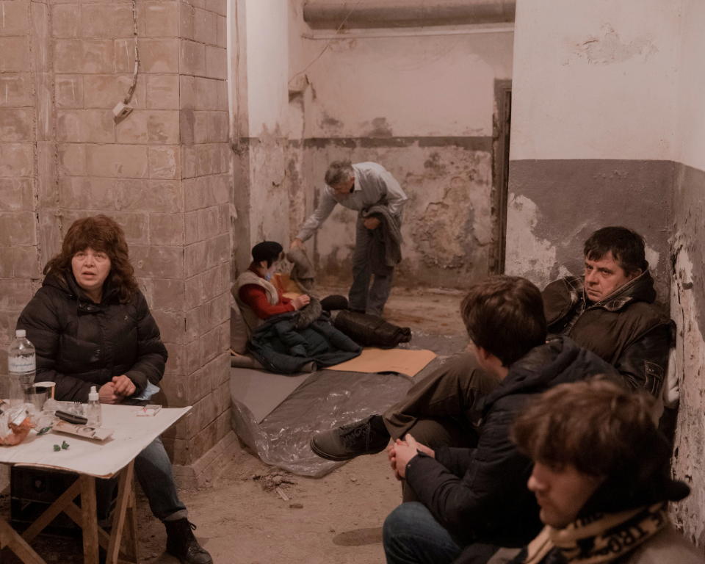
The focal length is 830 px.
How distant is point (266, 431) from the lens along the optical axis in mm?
4945

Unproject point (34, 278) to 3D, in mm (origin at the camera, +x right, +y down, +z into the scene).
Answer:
(-1623, -17, 4246)

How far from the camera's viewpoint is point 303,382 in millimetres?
5688

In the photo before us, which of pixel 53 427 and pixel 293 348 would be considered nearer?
pixel 53 427

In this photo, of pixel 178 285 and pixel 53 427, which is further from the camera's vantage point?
pixel 178 285

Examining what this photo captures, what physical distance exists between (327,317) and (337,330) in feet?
0.51

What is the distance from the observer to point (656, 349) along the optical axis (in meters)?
3.30

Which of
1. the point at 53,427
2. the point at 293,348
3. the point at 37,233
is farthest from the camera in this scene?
the point at 293,348

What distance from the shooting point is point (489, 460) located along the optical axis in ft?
7.30

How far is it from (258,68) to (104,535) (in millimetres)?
4542

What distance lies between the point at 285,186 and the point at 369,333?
6.69 feet

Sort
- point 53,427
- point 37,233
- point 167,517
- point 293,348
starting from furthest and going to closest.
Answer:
point 293,348
point 37,233
point 167,517
point 53,427

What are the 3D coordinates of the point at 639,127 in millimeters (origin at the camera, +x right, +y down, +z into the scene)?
(1306, -704, 3783)

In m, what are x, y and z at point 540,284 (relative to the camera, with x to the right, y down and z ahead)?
(0.91, 0.01, 4.02)

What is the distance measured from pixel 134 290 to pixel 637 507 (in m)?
2.58

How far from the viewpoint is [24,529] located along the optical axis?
362 centimetres

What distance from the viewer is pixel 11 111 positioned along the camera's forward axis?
13.6ft

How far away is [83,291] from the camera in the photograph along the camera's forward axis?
11.8 feet

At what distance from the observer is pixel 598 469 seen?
64.6 inches

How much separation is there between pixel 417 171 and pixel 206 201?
4685 millimetres

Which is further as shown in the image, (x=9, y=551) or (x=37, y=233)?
(x=37, y=233)

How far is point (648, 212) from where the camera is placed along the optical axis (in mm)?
3805

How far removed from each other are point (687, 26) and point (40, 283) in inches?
129
